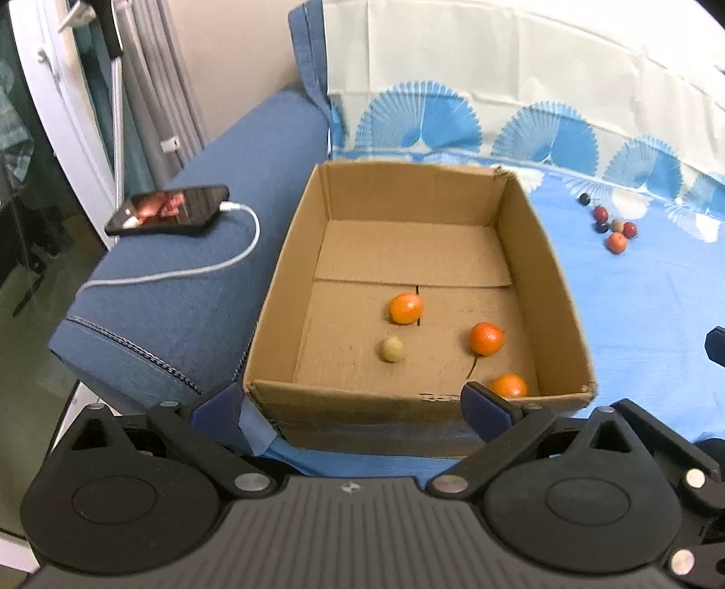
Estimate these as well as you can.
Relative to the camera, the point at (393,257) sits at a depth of forty-six centimetres.
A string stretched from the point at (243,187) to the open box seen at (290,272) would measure fifteen centimetres.
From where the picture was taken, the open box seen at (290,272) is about thirty-five centimetres away.
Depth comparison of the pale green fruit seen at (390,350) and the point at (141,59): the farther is the point at (141,59).
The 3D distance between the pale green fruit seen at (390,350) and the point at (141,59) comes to seventy-nine centimetres.
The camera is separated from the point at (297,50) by fifty-six centimetres.
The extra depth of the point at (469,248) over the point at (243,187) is seven centimetres.
